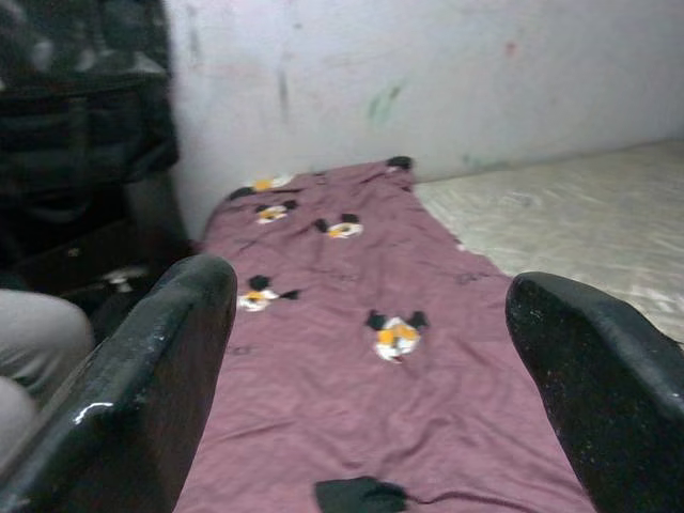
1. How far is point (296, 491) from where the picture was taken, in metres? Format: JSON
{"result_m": 0.480}
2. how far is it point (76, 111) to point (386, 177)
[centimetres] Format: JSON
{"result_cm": 79.6}
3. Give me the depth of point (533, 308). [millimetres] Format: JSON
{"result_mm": 88}
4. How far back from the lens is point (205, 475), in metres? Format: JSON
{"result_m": 0.519}
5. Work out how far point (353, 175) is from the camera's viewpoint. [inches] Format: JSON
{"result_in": 51.9}
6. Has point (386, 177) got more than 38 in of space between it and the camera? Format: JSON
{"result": true}
